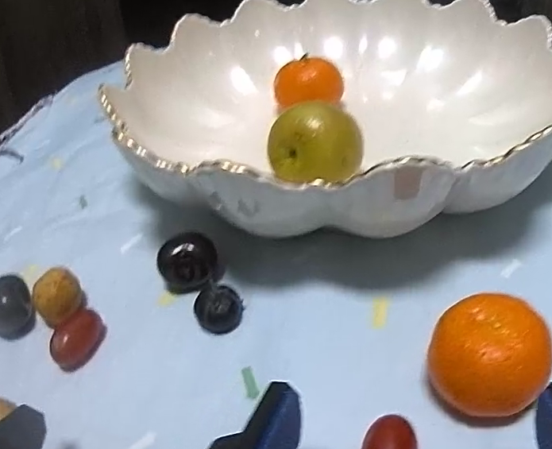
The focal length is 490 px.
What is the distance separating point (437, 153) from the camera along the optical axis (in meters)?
0.270

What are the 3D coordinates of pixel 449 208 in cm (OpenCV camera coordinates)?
(7.2, -0.7, 19.4)

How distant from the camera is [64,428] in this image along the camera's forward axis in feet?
0.567

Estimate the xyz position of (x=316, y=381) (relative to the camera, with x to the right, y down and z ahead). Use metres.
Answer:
(0.013, 0.058, 0.175)

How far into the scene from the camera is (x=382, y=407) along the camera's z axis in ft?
0.527

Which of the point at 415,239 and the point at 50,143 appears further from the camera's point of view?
the point at 50,143

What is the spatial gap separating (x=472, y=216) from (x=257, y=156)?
5.18 inches

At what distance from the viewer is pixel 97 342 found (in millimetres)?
207

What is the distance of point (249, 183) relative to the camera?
17.0cm

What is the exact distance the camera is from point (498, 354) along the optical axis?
134 millimetres

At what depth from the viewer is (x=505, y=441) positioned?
0.454ft

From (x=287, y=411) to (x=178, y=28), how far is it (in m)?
0.300

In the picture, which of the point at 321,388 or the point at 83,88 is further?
the point at 83,88

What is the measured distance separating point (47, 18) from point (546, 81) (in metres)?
0.655

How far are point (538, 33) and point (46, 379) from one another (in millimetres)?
348

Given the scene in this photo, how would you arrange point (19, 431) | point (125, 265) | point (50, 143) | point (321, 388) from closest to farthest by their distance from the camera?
1. point (19, 431)
2. point (321, 388)
3. point (125, 265)
4. point (50, 143)

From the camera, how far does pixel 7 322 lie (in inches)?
8.20

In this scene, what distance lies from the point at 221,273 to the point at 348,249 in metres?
0.060

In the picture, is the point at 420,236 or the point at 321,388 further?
the point at 420,236

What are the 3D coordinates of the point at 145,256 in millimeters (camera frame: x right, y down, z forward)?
(-68, 15, 246)

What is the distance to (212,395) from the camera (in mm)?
177

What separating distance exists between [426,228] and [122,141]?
0.147 m

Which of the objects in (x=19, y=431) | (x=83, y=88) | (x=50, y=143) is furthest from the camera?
(x=83, y=88)
